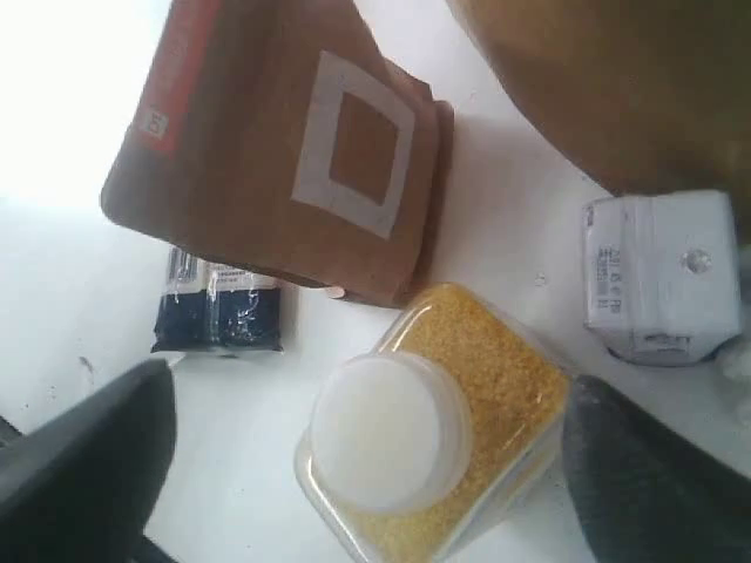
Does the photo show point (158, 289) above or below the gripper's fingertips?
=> In the photo, point (158, 289) is above the gripper's fingertips.
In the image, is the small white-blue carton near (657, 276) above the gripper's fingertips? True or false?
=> True.
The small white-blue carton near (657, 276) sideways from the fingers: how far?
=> Measured sideways from the fingers, the position of the small white-blue carton near (657, 276) is 0.086 metres to the right.
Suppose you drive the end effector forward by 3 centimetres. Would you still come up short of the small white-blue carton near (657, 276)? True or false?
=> True.
